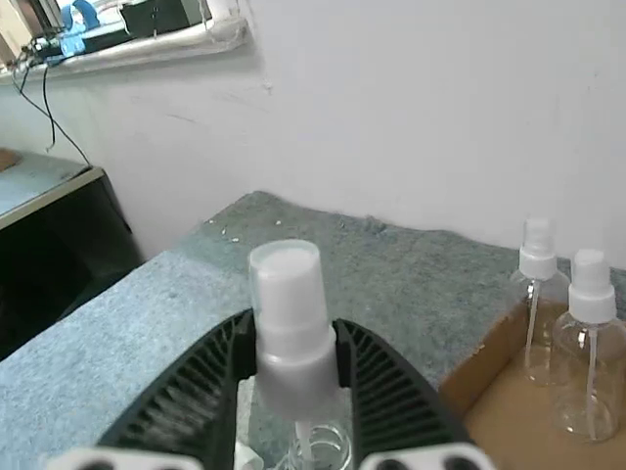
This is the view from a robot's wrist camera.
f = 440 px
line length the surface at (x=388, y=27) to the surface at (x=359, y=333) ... 43 centimeters
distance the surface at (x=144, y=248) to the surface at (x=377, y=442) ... 133 centimeters
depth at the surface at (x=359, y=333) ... 12 centimeters
